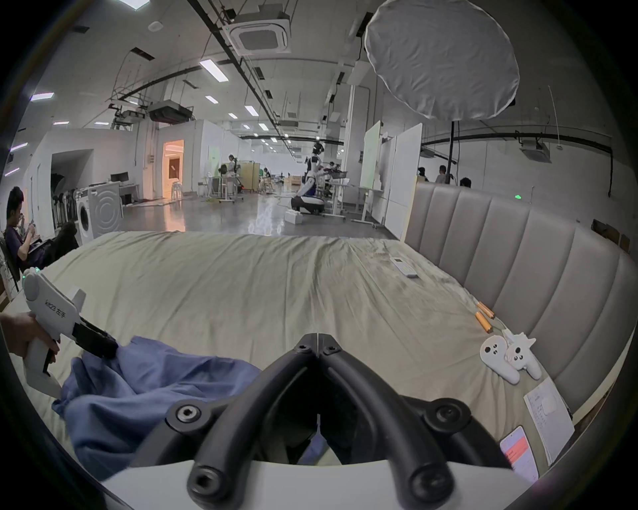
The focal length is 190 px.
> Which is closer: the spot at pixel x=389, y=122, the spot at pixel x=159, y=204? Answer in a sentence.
The spot at pixel x=159, y=204 is in front.
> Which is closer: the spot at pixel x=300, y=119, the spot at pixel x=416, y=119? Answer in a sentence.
The spot at pixel x=416, y=119 is in front.
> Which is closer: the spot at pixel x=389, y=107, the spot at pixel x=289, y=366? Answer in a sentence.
The spot at pixel x=289, y=366 is in front.
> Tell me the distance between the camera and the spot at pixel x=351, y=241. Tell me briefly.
0.91 m.
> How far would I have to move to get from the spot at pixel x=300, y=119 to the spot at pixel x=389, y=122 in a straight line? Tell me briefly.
~3.43 m
